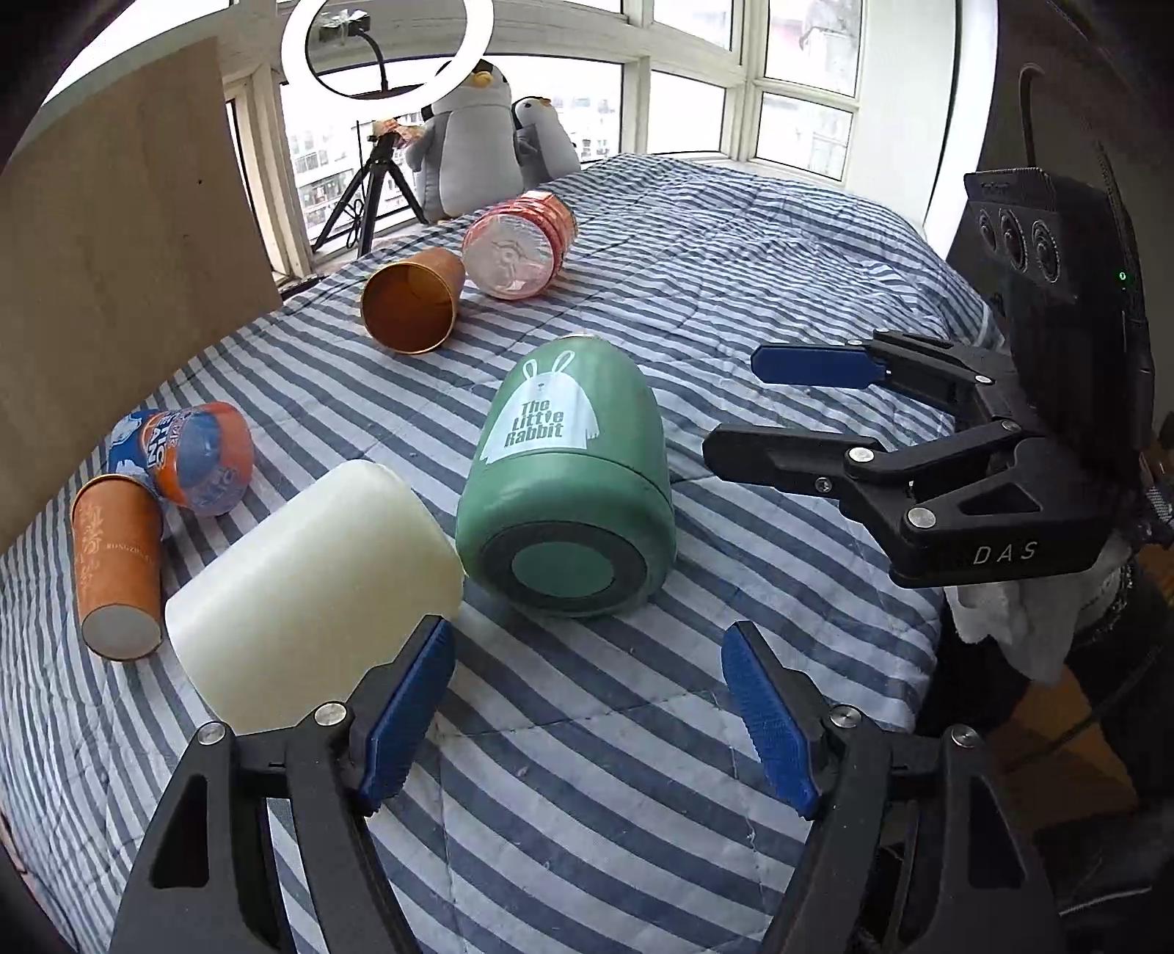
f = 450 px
* **the green flask vs the copper cup at (413, 296) nearer:** the green flask
* **longest extent of the green flask:** 109 mm
* **the green flask real width:** 67 mm
